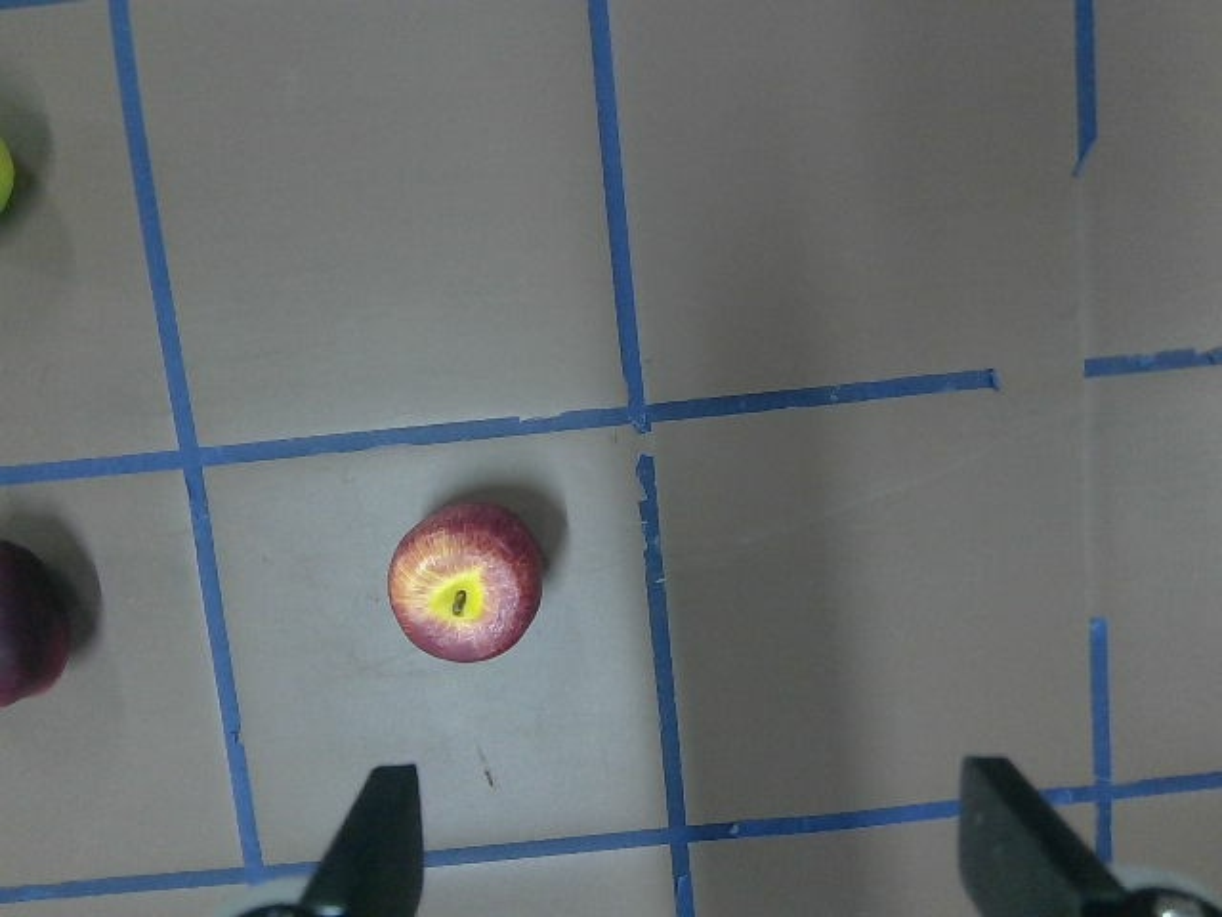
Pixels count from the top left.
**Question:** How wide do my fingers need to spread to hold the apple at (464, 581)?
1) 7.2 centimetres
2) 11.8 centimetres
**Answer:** 1

